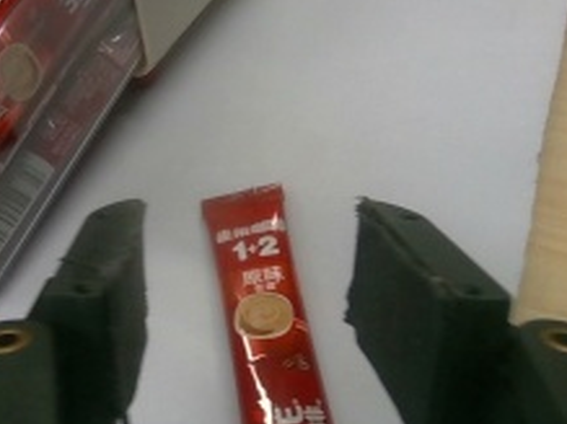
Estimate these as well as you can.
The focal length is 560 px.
Tell me the distance from the viewpoint to point (x=394, y=290). Measure in millimeters. Digits only.
Answer: 87
Of point (x=50, y=319) and point (x=384, y=135), which lies nearer to the camera?
Answer: point (x=50, y=319)
Can you measure point (x=55, y=215) to point (x=50, y=319)? Measure in millimeters. Digits only.
Answer: 127
please estimate depth for point (x=55, y=215)
Measure in millimeters. Digits only.
Answer: 185
